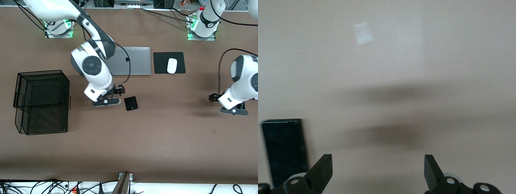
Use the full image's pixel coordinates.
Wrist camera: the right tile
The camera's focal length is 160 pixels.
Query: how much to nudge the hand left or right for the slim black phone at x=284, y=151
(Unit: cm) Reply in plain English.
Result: The side offset from the fingertips to the slim black phone at x=284, y=151 works out to 17.9 centimetres to the left.
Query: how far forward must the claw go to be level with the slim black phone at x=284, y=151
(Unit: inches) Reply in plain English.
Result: For the fingertips to be even with the slim black phone at x=284, y=151, the arm must advance 4.5 inches.
